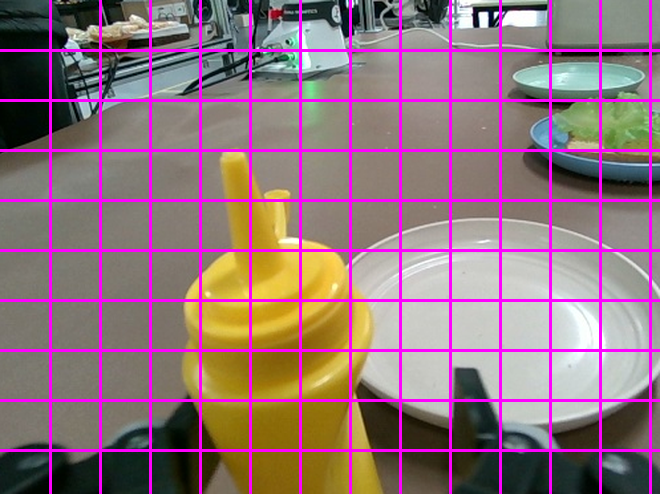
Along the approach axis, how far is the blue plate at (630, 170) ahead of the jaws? 0.322m
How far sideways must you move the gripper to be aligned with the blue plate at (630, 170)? right by 0.248m
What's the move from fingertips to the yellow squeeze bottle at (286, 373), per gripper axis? left by 0.009m, up by 0.031m, back by 0.056m
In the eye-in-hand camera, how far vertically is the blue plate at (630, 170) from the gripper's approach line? up by 0.051m
